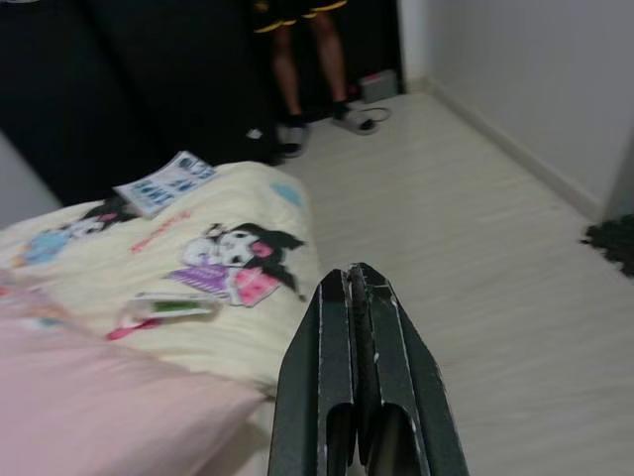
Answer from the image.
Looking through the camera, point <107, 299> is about 60.9 cm away.
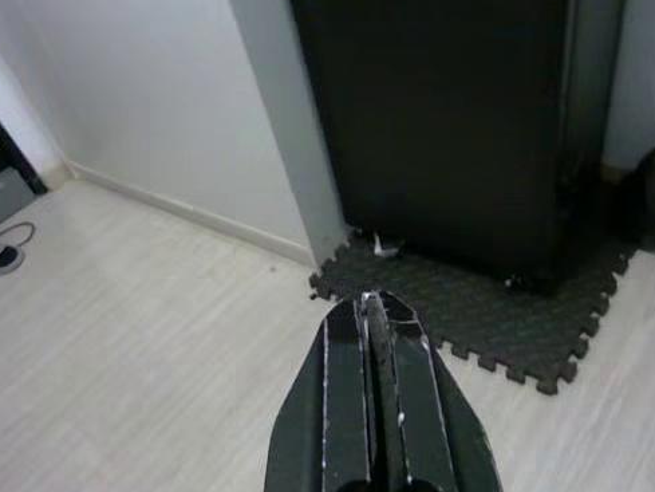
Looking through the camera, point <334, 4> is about 87.2 cm away.
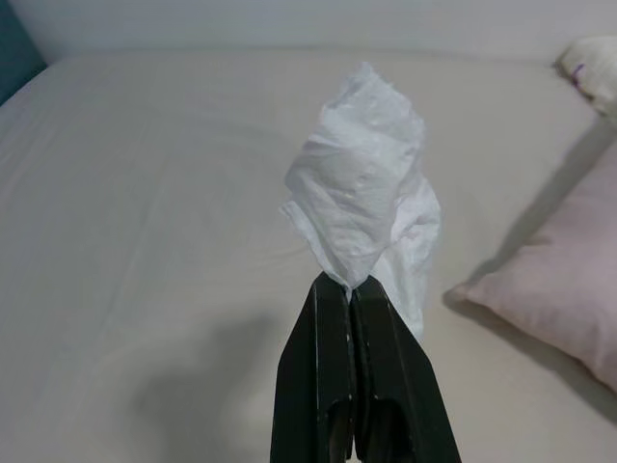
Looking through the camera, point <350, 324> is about 8.0 cm away.
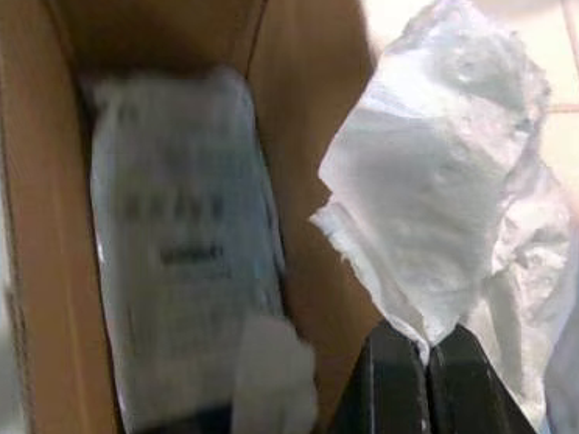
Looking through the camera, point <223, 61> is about 56.9 cm away.
